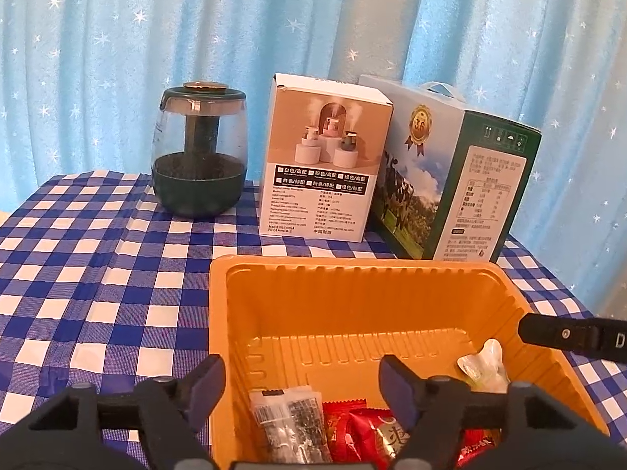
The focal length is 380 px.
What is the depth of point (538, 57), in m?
0.574
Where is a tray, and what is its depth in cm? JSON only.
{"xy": [317, 323], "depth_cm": 31.8}
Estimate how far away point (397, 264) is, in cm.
31.5
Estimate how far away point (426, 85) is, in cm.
45.6
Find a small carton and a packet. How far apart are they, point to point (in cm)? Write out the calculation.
Small carton: pixel (328, 128), depth: about 39.5 cm
Packet: pixel (289, 418), depth: about 21.8 cm
Difference across the image: about 25.1 cm
Depth difference = 39.5 - 21.8 = 17.7 cm
Straight-line distance = sqrt(difference across the image^2 + depth difference^2) = sqrt(25.1^2 + 17.7^2) = 30.7 cm
